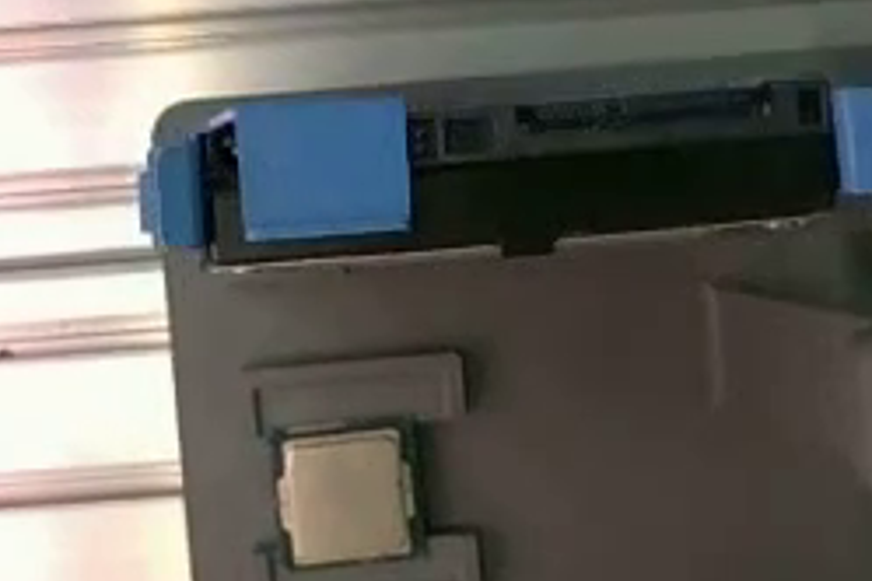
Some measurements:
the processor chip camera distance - 35.3 centimeters
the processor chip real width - 3.3 centimeters
